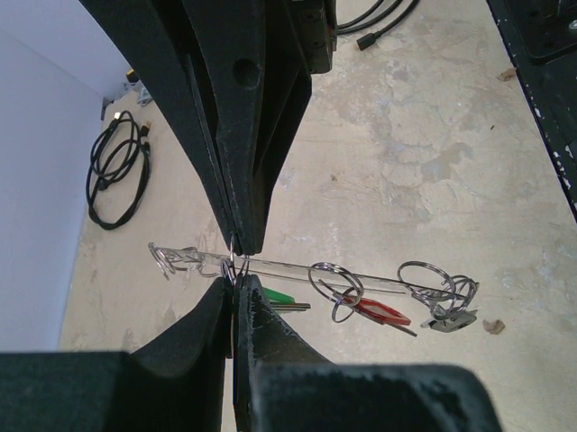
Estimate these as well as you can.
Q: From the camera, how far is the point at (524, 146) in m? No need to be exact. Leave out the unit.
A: 0.34
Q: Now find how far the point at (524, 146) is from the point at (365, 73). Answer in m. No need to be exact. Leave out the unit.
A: 0.20
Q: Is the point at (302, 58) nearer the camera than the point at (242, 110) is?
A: nope
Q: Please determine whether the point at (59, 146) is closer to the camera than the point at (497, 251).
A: nope
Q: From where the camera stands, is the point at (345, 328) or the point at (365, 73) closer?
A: point at (345, 328)
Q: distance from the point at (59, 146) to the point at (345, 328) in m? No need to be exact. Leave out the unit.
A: 0.68
